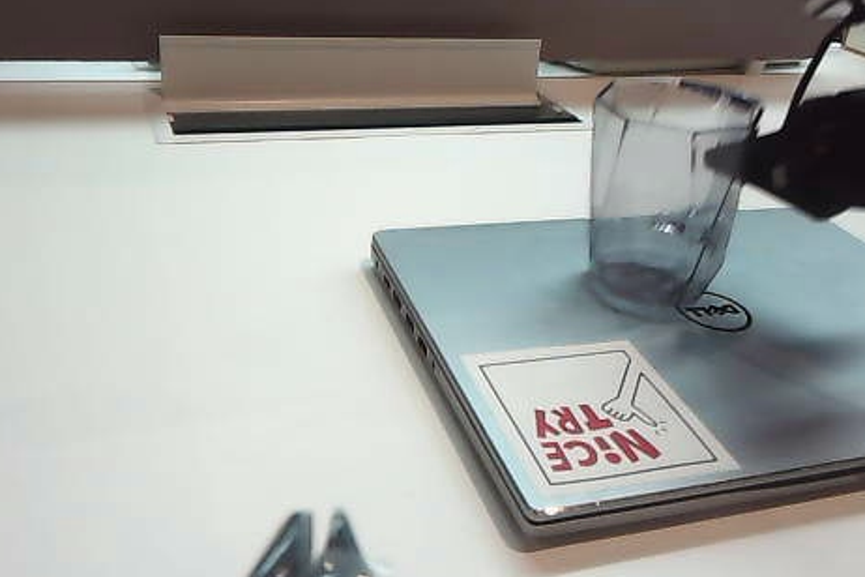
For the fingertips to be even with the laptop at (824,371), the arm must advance 265 millimeters.
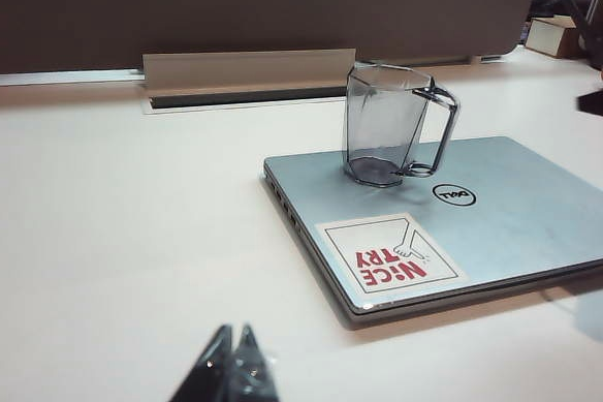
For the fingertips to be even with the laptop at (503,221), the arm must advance 279 millimeters.
